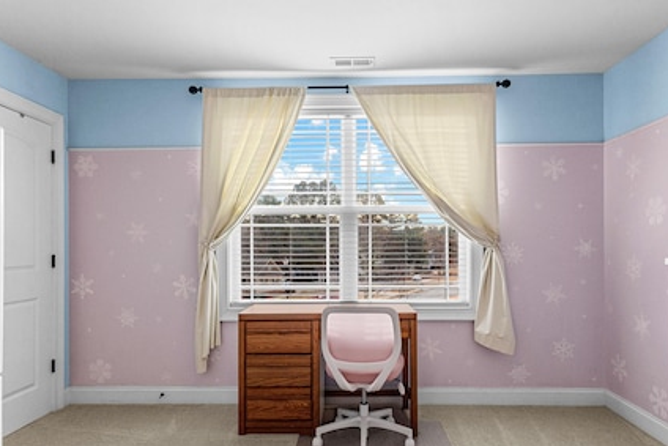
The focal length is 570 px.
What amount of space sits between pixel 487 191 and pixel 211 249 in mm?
2014

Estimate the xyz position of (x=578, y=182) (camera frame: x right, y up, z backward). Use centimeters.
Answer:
(178, 29, -411)

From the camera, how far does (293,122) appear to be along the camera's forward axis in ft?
13.6

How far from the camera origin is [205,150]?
4.17 m

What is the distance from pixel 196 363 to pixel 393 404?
1455 millimetres

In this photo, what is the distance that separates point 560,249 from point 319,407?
207 cm

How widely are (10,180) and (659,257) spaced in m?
4.05

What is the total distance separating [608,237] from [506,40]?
1596 mm

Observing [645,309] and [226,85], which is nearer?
[645,309]

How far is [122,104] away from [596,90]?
3485mm

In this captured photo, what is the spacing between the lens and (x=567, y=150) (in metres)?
4.13

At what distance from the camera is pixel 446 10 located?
3.08 m

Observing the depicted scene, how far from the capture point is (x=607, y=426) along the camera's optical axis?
358 centimetres

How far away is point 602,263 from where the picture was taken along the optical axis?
4.09 meters

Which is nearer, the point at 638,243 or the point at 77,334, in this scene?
the point at 638,243

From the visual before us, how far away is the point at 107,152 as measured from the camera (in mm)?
4294

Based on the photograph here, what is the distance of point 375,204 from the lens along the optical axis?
4273 millimetres

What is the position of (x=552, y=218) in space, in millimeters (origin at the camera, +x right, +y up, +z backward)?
(1587, 32, -4111)

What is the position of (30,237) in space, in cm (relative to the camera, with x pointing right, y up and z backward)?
(-204, -10, -391)

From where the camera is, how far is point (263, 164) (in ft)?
13.5
